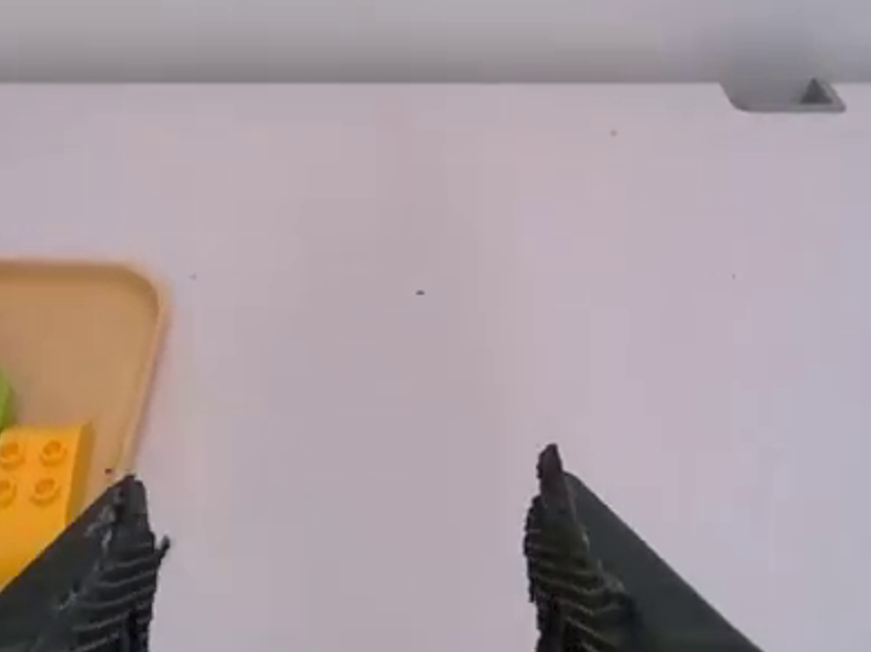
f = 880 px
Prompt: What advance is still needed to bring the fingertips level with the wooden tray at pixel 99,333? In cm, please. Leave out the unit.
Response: 26.0

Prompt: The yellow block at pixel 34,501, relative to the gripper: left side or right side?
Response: left

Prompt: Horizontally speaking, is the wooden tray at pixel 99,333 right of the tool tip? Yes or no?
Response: no

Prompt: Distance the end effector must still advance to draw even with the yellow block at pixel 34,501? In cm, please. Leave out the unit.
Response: 16.3

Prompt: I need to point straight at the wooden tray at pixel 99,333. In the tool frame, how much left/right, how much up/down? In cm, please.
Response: left: 10.2, down: 15.2

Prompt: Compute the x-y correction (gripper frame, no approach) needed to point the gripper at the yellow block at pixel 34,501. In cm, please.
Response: left: 10.4, down: 15.8

